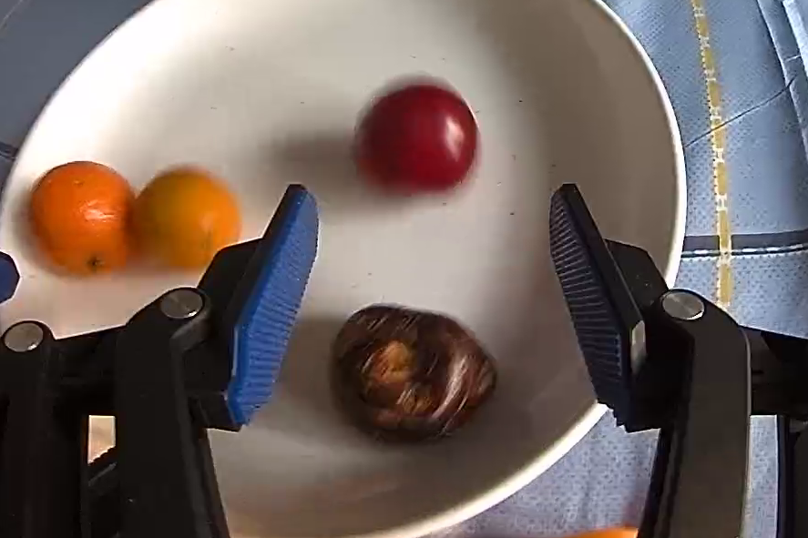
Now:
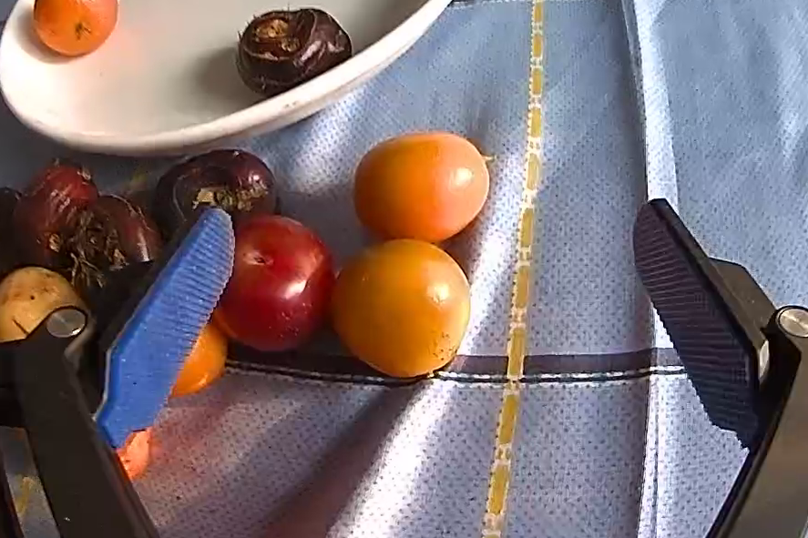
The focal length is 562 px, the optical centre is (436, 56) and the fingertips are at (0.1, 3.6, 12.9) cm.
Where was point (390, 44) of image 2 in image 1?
[559, 444]
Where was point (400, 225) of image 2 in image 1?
out of view
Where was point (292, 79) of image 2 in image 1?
[423, 438]
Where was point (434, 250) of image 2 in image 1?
out of view
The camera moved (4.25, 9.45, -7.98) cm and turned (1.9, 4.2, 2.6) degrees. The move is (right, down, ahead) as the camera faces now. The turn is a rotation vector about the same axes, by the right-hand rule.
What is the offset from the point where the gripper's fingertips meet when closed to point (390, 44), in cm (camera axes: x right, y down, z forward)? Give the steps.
Match in image 1: (559, 444)
Lens distortion: too large to triangulate
Depth by eye ≈ 18.3 cm
Right of the camera = (x − centre x) × depth ÷ focal length = (390 − 436) × 18.3 ÷ 562 = -1.5 cm
Down from the camera = (y − centre y) × depth ÷ focal length = (44 − 56) × 18.3 ÷ 562 = -0.4 cm
Offset = (right, down, depth) − fingertips = (-1.5, -0.4, 18.3) − (0.1, 3.6, 12.9) = (-1.6, -4.0, 5.4) cm
Between the fingers? no
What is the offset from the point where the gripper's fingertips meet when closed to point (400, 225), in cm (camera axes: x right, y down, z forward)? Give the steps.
Match in image 1: out of view, so can't triangulate
Depth by eye ≈ 15.0 cm
Right of the camera ≈ -1.0 cm
Down from the camera ≈ 4.7 cm
Offset = (right, down, depth) − fingertips = (-1.0, 4.7, 15.0) − (0.1, 3.6, 12.9) = (-1.1, 1.1, 2.1) cm
Between the fingers? no
